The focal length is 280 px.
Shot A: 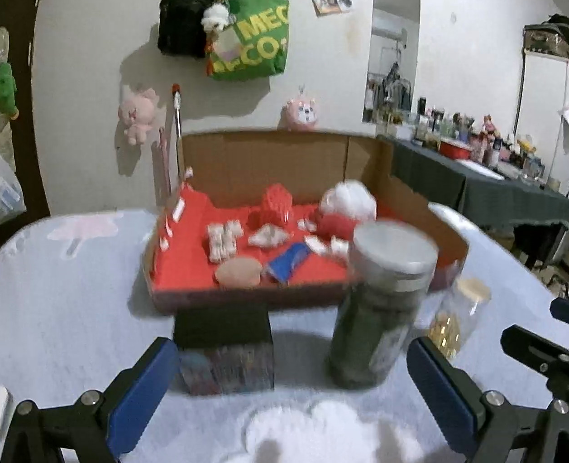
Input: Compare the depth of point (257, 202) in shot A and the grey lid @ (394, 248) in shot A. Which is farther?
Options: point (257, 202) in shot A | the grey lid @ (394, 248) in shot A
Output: point (257, 202) in shot A
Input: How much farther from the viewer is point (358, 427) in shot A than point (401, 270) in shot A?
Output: 25 millimetres.
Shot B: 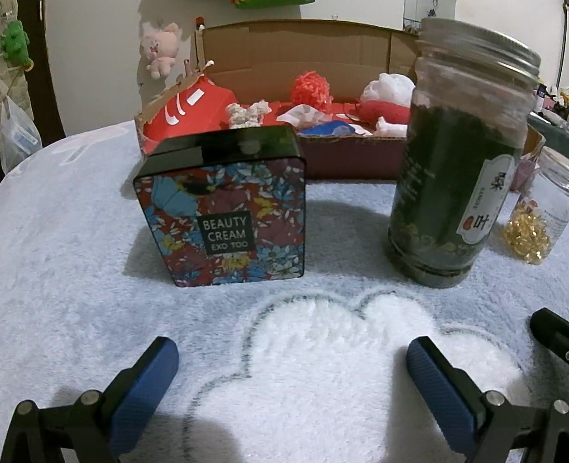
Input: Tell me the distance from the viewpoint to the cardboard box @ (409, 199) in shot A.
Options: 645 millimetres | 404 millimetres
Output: 404 millimetres
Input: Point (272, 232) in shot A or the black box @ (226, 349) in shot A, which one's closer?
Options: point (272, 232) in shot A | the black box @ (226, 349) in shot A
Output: the black box @ (226, 349) in shot A
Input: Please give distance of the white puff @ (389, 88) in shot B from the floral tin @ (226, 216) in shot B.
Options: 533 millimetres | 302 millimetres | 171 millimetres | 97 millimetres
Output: 302 millimetres
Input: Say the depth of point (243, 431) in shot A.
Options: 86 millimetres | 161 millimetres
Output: 161 millimetres
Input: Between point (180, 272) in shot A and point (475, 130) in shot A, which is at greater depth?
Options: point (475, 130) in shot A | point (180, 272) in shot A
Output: point (475, 130) in shot A
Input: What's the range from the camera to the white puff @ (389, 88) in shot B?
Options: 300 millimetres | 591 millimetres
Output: 300 millimetres
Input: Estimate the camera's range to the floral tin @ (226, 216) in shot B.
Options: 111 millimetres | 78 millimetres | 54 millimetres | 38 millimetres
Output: 111 millimetres
